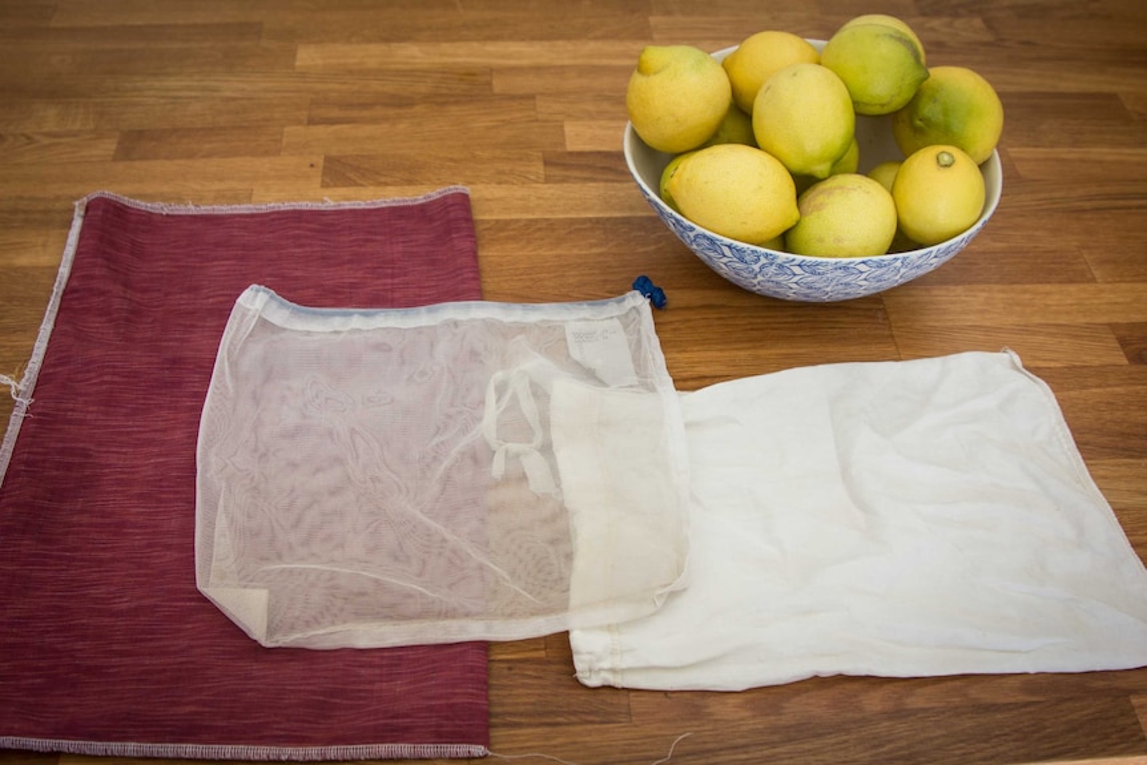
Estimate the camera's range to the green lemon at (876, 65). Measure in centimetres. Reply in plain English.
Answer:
The camera is separated from the green lemon at (876, 65) by 91.9 cm.
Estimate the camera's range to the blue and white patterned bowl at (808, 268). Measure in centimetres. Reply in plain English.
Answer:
The camera is separated from the blue and white patterned bowl at (808, 268) by 90.6 cm.
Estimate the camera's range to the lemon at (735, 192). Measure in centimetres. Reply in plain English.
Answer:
The camera is separated from the lemon at (735, 192) by 88.6 cm.
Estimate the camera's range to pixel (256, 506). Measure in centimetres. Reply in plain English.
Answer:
The camera is separated from pixel (256, 506) by 87.9 cm.
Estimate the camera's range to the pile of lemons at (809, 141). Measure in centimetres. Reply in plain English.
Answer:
The camera is separated from the pile of lemons at (809, 141) by 89.2 cm.
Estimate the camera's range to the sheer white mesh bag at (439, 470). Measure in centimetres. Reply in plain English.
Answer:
The camera is separated from the sheer white mesh bag at (439, 470) by 90.0 cm.
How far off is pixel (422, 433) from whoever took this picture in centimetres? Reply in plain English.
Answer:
Looking through the camera, pixel (422, 433) is about 91.7 cm away.
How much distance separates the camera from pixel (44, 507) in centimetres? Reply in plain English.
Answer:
From the viewpoint of this photo, pixel (44, 507) is 88.2 cm away.
